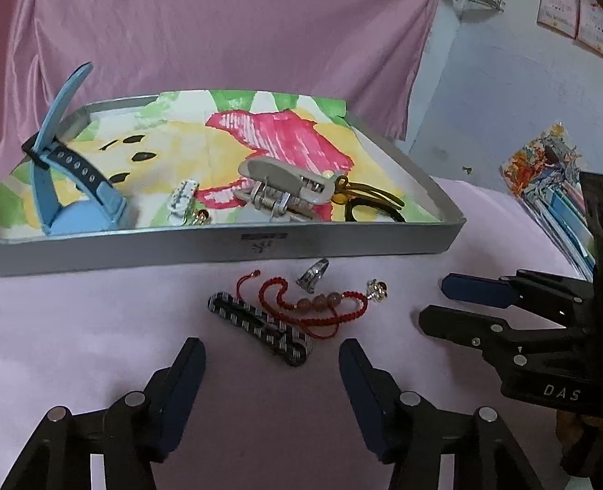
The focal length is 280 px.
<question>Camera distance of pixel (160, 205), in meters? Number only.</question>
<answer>0.171</answer>
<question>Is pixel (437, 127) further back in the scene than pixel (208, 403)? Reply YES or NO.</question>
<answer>YES</answer>
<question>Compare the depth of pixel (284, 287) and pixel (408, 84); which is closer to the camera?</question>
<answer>pixel (284, 287)</answer>
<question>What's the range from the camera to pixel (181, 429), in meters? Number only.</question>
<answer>0.069</answer>
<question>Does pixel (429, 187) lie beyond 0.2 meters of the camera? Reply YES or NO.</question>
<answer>YES</answer>
